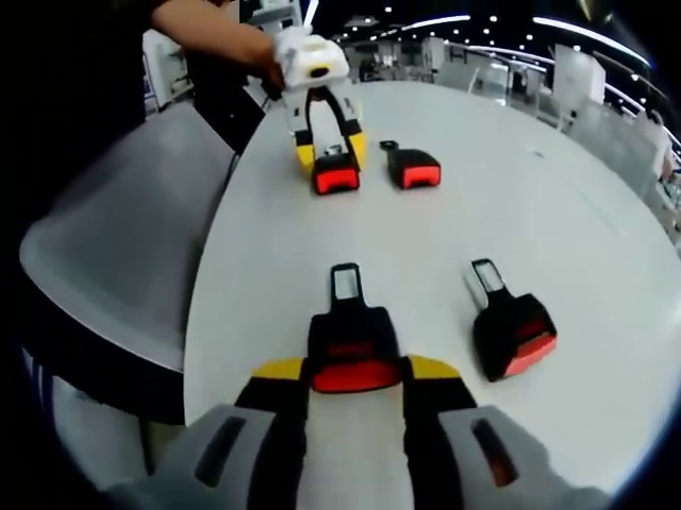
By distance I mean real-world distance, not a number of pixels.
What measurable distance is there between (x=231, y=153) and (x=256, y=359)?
1.454ft

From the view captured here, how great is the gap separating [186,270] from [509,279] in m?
0.321

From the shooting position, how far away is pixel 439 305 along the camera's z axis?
5.75 inches

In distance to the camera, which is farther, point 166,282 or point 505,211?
point 505,211

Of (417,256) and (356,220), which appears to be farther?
(356,220)

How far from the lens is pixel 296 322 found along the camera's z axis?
0.150m

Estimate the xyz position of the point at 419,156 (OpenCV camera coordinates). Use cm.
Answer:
(8.4, -12.1, 23.2)

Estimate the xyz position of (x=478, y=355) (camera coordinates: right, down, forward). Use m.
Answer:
(0.084, 0.061, 0.118)

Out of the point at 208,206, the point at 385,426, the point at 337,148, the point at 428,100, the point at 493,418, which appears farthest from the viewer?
the point at 428,100

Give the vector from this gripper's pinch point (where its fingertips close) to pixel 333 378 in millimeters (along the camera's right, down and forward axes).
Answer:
(-11, -1, -22)

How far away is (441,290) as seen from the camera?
154 millimetres

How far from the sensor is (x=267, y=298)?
16.6 cm

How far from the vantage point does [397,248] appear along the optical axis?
0.185 meters

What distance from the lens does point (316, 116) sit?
551mm

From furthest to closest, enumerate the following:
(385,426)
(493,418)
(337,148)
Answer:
(337,148)
(385,426)
(493,418)

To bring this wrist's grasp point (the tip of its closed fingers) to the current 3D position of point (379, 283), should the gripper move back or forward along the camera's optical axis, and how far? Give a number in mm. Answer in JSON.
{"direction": "forward", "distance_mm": 39}

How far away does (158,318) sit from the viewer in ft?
0.466

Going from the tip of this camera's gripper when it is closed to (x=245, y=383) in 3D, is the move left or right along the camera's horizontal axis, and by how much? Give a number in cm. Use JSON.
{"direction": "left", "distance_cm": 7.2}

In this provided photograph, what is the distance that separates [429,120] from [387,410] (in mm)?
559

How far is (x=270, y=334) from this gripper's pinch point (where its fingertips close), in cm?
6.2

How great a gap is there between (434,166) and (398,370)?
0.674 ft

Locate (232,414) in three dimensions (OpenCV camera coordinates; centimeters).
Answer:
(-3.8, 5.1, 5.4)

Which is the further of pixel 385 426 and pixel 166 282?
pixel 166 282

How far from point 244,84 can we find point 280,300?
4.006ft

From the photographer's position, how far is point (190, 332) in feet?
0.491

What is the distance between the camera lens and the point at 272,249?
0.201 m

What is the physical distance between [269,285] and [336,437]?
124 millimetres
